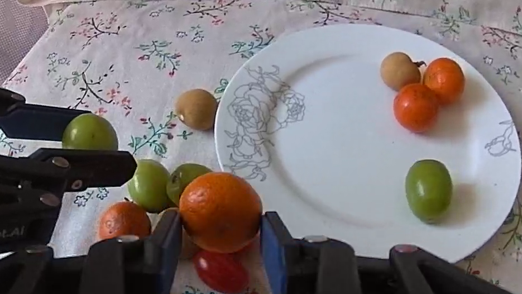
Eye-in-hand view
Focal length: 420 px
> I need the image direction: is the orange at [219, 207] up or down from the white plate at [306, 123] in this shot?
down
> Moving the green fruit at [426, 186] so it sits at the orange at [219, 207]: farther from the camera, or closer to the camera?
closer
> Toward which side of the frame must the green fruit at [426, 186] be moved to get to the orange at [219, 207]? Say left or right.
left
> In this image, would the white plate at [306, 123] be right or left of the orange at [219, 207]?
right
> Can you tell me if the orange at [219, 207] is narrow enough for a gripper that opens to 4 cm? Answer yes or no.
yes
> Answer down or up: on screen, which way is the white plate at [306, 123] from the green fruit at [426, 186]?
up
> The white plate at [306, 123] stays put while the orange at [219, 207] is moved to it. Is that move closer to the camera or farther from the camera?
farther
